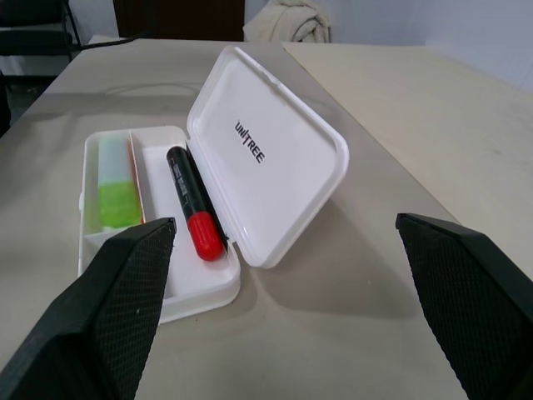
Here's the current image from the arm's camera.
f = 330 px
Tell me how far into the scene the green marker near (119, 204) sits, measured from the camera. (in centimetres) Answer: 23.1 cm
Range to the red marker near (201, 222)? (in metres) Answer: 0.225 m
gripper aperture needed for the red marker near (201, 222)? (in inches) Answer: 0.7 in
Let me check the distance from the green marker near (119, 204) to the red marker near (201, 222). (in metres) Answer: 0.060 m
